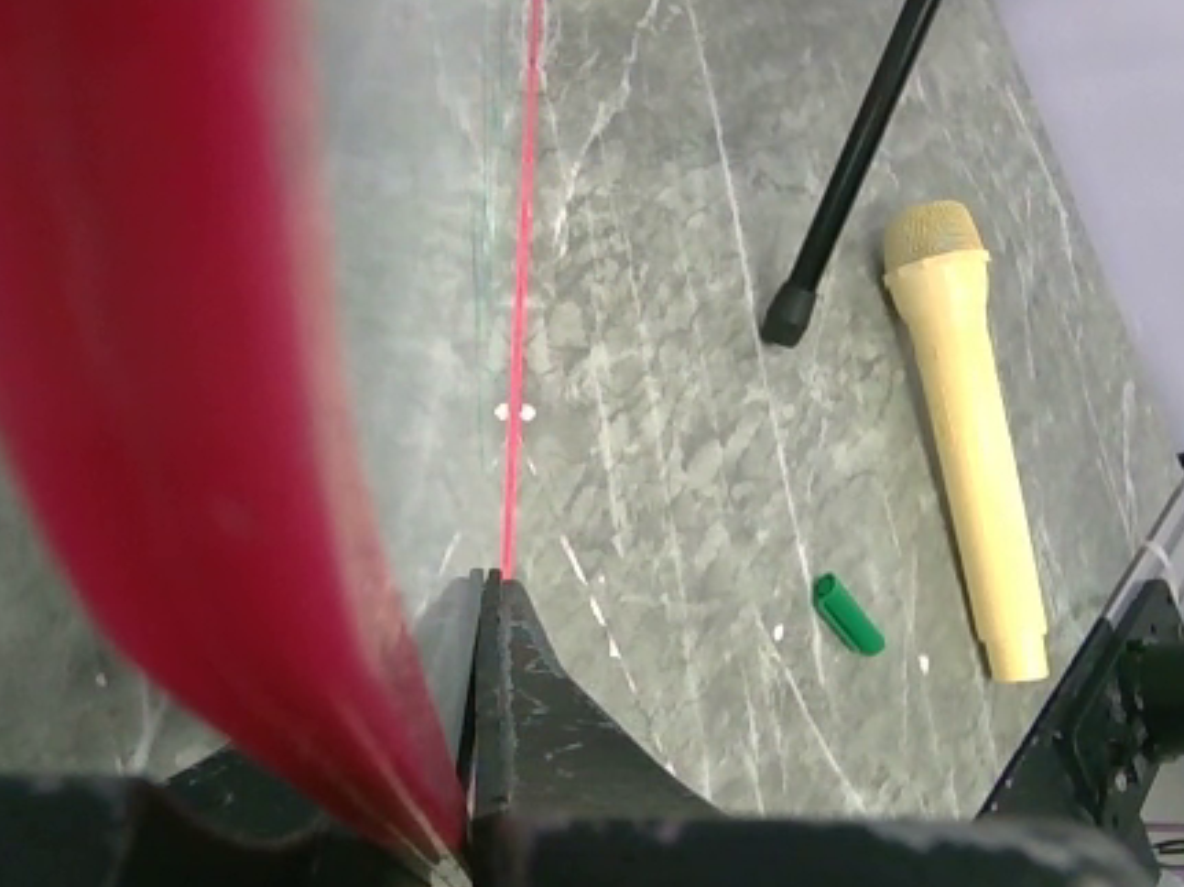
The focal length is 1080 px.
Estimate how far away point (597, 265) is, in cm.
40.2
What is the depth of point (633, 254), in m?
0.417
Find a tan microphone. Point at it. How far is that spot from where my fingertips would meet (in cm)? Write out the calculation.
Where the fingertips would meet: pixel (464, 604), depth: about 14.9 cm
Tan microphone: pixel (935, 256), depth: about 50.9 cm
Ahead = object depth - fingertip depth = 50.9 - 14.9 = 36.0 cm
Right of the fingertips: about 20.9 cm
Down from the fingertips: about -12.2 cm
Total distance = sqrt(ahead^2 + right^2 + down^2) = sqrt(36.0^2 + 20.9^2 + (-12.2)^2) = 43.4 cm
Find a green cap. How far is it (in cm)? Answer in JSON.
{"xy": [836, 608], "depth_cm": 44.2}
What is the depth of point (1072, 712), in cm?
56.1
